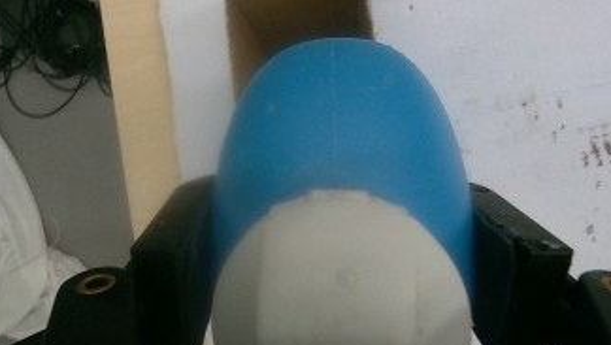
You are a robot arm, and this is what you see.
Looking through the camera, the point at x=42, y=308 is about 121.6 cm away.
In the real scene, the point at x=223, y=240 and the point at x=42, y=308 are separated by 144.7 cm, point to point.
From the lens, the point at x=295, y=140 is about 8.0 cm away.
